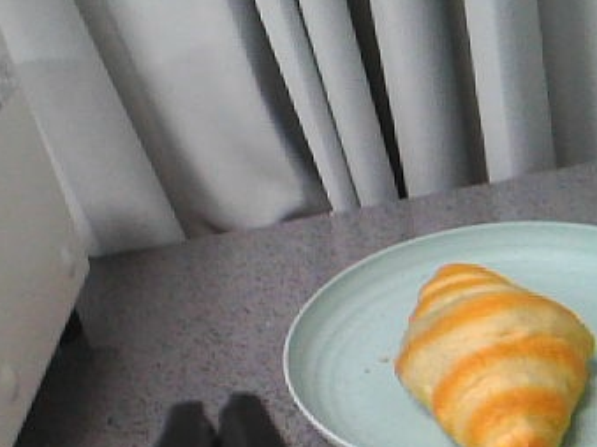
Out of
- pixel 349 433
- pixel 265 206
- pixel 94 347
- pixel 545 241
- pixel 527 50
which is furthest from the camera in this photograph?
pixel 265 206

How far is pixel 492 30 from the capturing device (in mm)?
567

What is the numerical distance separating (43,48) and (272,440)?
0.531 meters

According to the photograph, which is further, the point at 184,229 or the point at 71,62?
the point at 184,229

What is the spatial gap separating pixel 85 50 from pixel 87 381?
0.772ft

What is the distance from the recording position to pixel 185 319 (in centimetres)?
53.4

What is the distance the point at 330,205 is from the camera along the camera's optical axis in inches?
24.99

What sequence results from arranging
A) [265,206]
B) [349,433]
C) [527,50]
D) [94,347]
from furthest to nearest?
[265,206] → [527,50] → [94,347] → [349,433]

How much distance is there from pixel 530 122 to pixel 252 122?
0.189 meters

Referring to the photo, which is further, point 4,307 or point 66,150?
point 66,150

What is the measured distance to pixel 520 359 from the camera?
360mm

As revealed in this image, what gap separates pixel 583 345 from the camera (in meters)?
0.381

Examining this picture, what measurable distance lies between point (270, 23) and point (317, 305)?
0.697 ft

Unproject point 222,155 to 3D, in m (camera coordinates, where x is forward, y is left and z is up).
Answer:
(0.633, 0.056, 0.050)

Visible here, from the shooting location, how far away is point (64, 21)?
1.913 ft

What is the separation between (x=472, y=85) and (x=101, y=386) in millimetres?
317

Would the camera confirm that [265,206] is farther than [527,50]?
Yes

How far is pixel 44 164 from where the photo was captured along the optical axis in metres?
0.502

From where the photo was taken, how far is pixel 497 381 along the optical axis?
35.5cm

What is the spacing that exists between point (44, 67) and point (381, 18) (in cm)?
23.0

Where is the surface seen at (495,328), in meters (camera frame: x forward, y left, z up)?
(0.371, -0.082, -0.044)

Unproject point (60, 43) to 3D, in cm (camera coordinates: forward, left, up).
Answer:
(58.3, 16.3, 12.4)

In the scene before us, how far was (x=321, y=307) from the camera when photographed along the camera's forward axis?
46.8 cm
